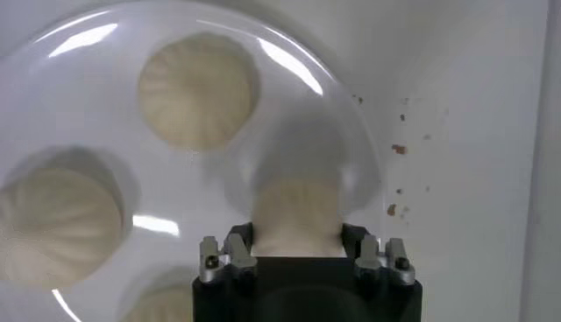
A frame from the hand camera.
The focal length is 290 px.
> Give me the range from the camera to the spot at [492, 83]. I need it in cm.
29.0 centimeters.
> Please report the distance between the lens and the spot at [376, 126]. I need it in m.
0.270 meters.
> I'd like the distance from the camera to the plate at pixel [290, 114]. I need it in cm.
24.6 centimeters.
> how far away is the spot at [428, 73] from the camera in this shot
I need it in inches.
11.0 inches.
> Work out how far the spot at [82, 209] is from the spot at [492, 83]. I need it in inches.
15.4 inches.
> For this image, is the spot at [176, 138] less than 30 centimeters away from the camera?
Yes.
